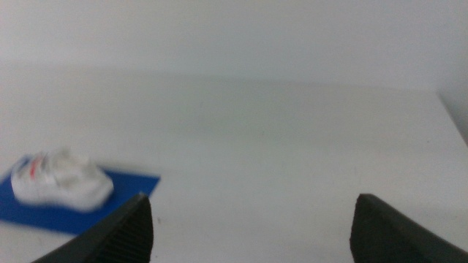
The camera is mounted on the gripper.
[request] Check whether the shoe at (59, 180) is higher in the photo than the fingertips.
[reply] yes
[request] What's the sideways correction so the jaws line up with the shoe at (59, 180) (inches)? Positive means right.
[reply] -7.7
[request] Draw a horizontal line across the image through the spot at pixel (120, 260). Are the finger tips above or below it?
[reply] above
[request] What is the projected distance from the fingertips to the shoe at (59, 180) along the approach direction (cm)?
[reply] 22.0
